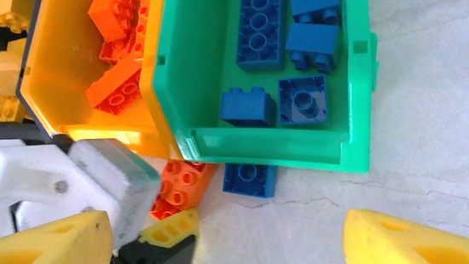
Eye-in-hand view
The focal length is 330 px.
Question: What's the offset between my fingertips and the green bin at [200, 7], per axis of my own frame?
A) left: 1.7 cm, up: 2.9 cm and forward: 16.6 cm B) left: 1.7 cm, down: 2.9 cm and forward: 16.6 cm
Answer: A

